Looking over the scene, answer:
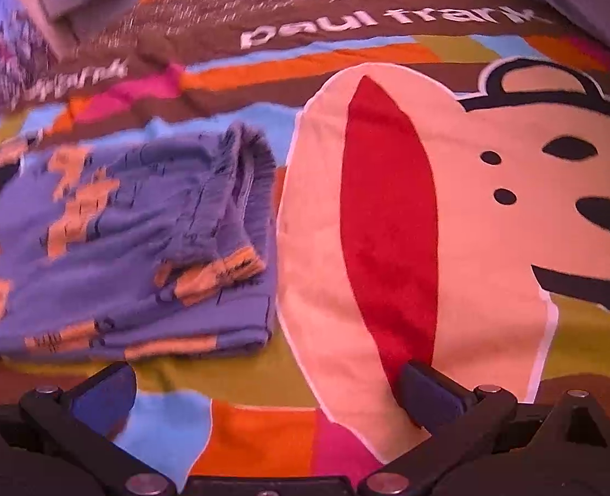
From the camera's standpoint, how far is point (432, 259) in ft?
0.616

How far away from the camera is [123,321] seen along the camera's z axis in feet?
0.547

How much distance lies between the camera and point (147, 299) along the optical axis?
171 mm

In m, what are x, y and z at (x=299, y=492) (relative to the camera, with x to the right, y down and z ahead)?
(0.000, 0.038, 0.055)

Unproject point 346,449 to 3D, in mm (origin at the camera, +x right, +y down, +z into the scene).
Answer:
(15, 67, 126)

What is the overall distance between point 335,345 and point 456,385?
0.064m

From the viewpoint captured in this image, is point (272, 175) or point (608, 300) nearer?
point (608, 300)

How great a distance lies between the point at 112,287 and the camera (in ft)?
0.590

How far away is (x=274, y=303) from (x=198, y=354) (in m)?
0.039

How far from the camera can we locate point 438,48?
36.6 cm

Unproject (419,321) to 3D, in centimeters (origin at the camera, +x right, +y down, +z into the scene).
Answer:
(4.6, 2.9, 15.6)

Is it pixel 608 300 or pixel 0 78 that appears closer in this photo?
pixel 608 300

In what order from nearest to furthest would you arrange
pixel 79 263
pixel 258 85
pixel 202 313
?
pixel 202 313
pixel 79 263
pixel 258 85

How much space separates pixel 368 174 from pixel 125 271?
0.488 feet

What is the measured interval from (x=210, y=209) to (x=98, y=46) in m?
0.698

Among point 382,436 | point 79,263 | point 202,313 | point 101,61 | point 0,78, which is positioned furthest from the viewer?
point 0,78

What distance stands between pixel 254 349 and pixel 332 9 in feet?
1.748

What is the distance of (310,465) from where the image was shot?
4.80 inches

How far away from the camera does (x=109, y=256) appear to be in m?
0.191

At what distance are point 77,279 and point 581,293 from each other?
0.801 feet

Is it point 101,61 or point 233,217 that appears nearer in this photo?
point 233,217

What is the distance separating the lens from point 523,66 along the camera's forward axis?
12.58 inches

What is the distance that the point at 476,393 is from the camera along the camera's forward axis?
0.292 feet
